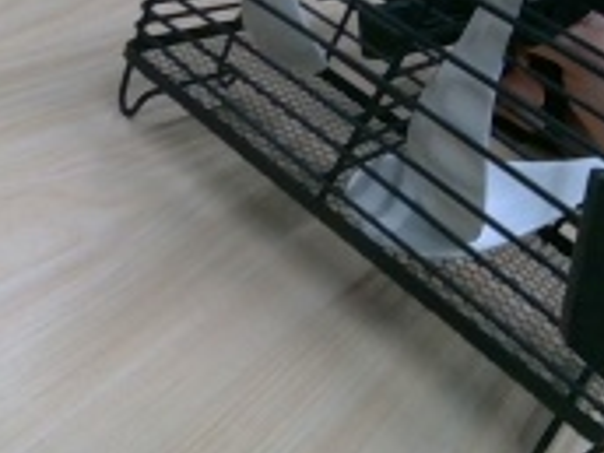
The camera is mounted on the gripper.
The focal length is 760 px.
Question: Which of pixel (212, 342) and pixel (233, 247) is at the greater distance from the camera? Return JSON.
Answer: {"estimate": "pixel (233, 247)"}

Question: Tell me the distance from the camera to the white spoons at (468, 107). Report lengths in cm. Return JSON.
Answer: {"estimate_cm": 21.6}

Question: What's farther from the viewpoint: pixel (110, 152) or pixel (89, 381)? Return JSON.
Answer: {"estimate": "pixel (110, 152)"}

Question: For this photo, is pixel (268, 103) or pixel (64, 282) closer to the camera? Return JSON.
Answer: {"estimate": "pixel (64, 282)"}

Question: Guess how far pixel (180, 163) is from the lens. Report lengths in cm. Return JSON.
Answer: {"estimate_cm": 29.0}

